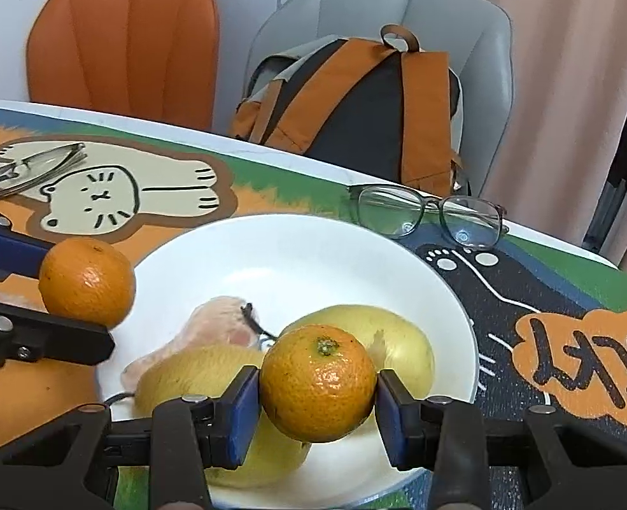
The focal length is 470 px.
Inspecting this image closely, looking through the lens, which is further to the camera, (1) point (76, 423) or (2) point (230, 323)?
(2) point (230, 323)

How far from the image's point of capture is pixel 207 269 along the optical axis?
0.980 ft

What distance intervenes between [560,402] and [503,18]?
24.61 inches

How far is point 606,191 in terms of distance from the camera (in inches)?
54.12

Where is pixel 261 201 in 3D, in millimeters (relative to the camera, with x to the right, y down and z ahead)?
(-44, -46, 405)

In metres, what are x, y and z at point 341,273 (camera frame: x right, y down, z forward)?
(0.018, 0.012, 0.307)

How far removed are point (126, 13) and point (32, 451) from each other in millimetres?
1122

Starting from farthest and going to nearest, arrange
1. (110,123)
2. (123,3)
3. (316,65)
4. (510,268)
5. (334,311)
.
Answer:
(123,3) → (316,65) → (110,123) → (510,268) → (334,311)

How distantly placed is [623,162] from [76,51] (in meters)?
1.620

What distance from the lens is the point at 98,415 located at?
8.9 cm

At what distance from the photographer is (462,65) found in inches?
26.33

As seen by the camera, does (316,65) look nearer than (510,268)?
No

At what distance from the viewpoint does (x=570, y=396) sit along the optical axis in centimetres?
26.3

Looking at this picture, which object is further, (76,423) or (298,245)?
(298,245)

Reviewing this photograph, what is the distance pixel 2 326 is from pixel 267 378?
90mm

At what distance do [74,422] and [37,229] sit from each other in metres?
0.336

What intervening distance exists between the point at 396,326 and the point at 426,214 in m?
0.203

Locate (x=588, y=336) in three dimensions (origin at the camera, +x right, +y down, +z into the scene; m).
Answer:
(0.202, 0.059, 0.304)

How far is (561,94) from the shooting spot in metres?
1.208

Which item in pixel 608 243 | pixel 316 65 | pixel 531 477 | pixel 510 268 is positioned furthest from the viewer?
pixel 608 243

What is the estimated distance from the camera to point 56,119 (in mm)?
533

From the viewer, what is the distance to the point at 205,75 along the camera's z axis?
95.2 cm

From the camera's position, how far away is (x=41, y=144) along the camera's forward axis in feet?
1.547
